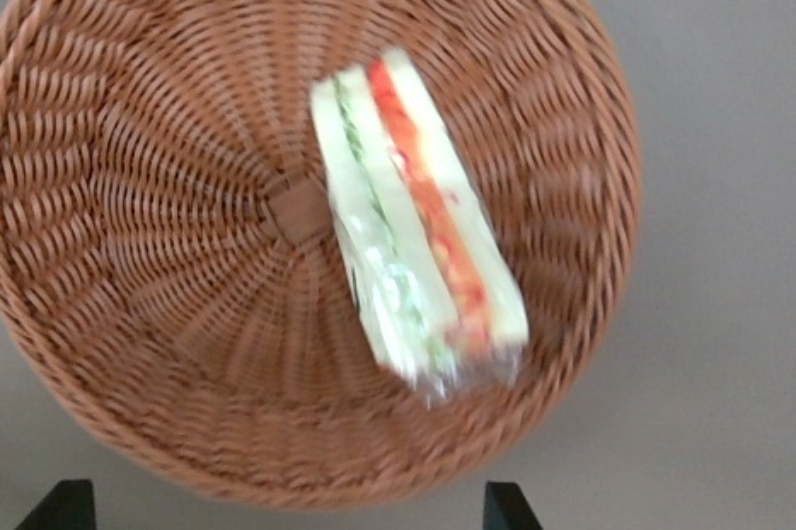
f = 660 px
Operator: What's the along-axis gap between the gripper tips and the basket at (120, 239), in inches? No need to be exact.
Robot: 7 in
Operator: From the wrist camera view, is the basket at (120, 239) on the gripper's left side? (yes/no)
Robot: yes
